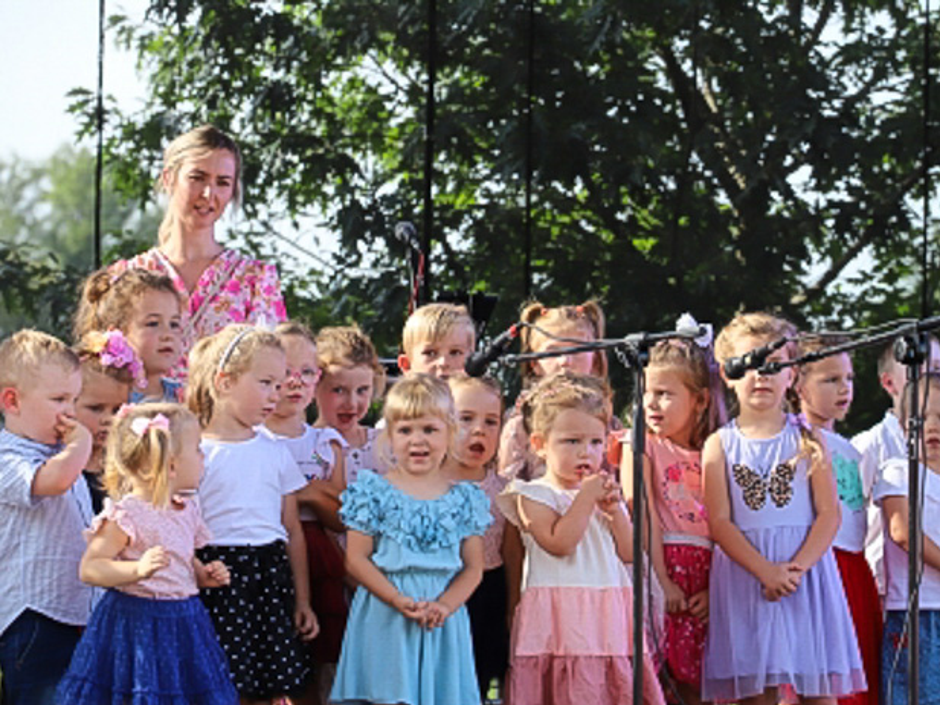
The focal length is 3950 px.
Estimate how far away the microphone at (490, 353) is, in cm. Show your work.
Opposite edges: (466, 374), (522, 325)
Actual size across the view ≈ 19.7 cm
Size in pixels = √((522 − 466)² + (374 − 325)²) = 74 px
Depth = focal length × actual size / size in pixels = 3950 × 19.7 / 74 = 1051.6 cm
